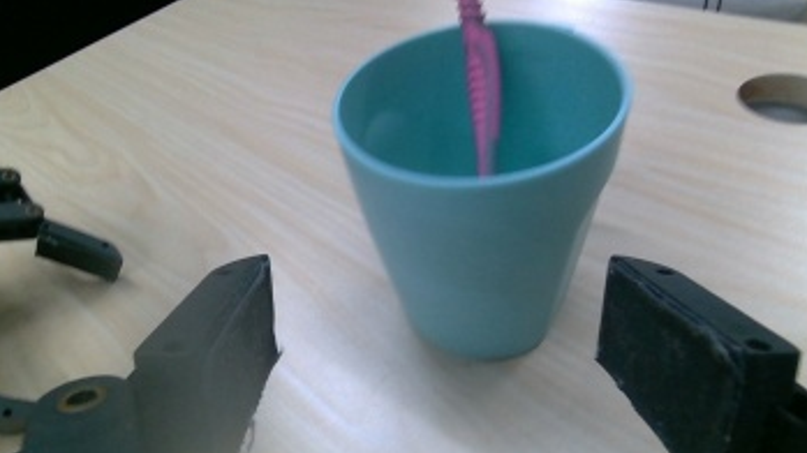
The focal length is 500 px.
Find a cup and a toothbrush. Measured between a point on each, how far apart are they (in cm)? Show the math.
Cup: pixel (482, 211), depth ≈ 12.7 cm
Toothbrush: pixel (477, 84), depth ≈ 18.0 cm
Gap in the image plane ≈ 5.1 cm
Depth gap = 18.0 - 12.7 = 5.3 cm
Distance = √(gap in the image plane² + depth gap²) = √(5.1² + 5.3²) = 7.4 cm
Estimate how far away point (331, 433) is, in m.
0.191
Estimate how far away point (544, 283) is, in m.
0.156
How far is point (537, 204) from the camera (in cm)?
12.6
